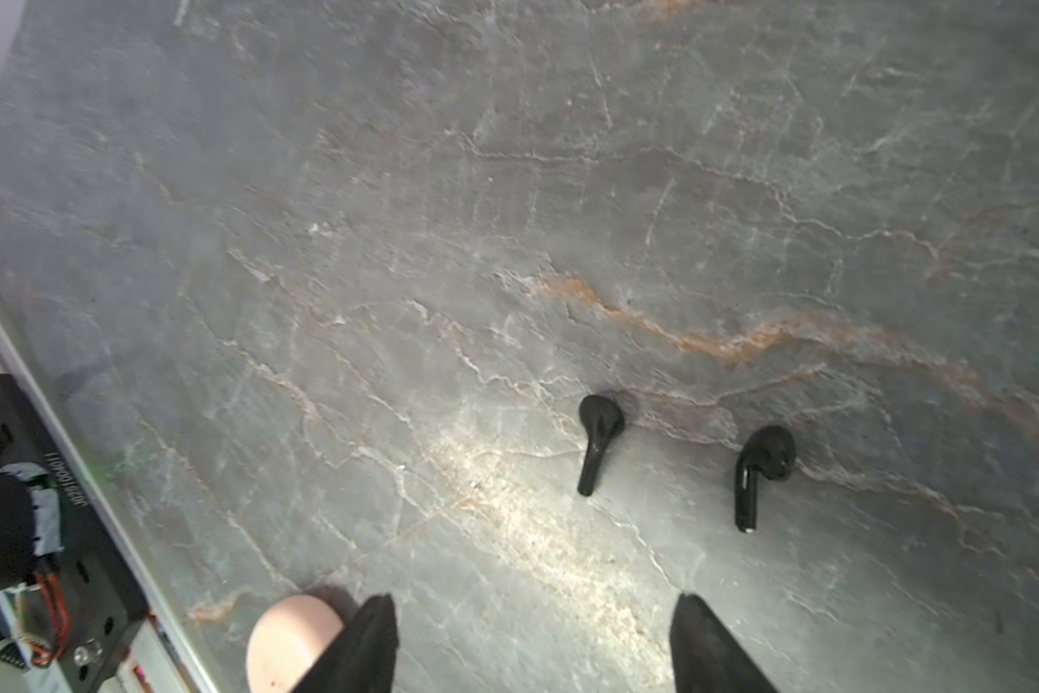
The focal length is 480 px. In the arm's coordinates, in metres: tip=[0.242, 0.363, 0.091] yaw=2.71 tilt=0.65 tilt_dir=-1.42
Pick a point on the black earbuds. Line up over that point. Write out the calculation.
Black earbuds: pixel (600, 432)
Where the gripper would land: (615, 517)
Offset right in the image ≈ -0.003 m
Offset up in the image ≈ 0.028 m
Image right, in the arm's axes = (cos(yaw), sin(yaw)) = (cos(2.71), sin(2.71)) = (-0.908, 0.418)
Image up, in the arm's axes = (-sin(yaw), cos(yaw)) = (-0.418, -0.908)
Move = offset right * image right + offset up * image up = -0.003 * (-0.908, 0.418) + 0.028 * (-0.418, -0.908) = (-0.009, -0.027) m
Goal = tip + move = (0.242, 0.363) + (-0.009, -0.027) = (0.233, 0.336) m
Length of the move = sqrt((-0.009)^2 + (-0.027)^2) = 0.028 m
Lined up already (within 0.02 m)? 0.028 >= 0.02, so no
